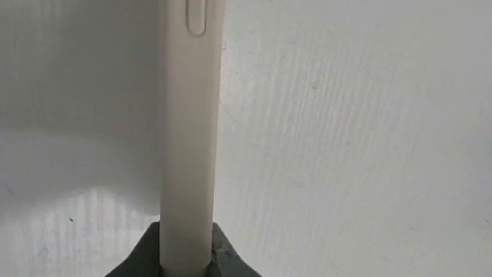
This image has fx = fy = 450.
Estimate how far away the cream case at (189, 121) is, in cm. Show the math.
Real span ≈ 1.1 cm
Edges: (162, 120), (217, 122)
Span in the image = sqrt((217 - 162)^2 + (122 - 120)^2) = 55 px
Distance from the camera = focal length * real span / span in the image = 450 * 1.1 / 55 = 9.0 cm
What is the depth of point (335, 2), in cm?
18.2
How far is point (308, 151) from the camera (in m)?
0.203
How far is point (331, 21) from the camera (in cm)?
18.4
